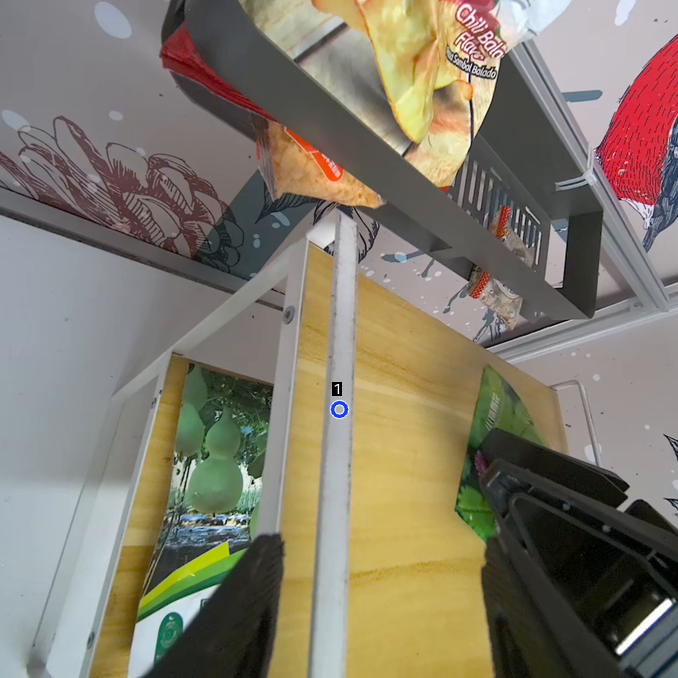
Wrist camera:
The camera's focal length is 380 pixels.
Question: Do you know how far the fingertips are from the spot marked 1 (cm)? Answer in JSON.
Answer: {"answer_cm": 4.4}

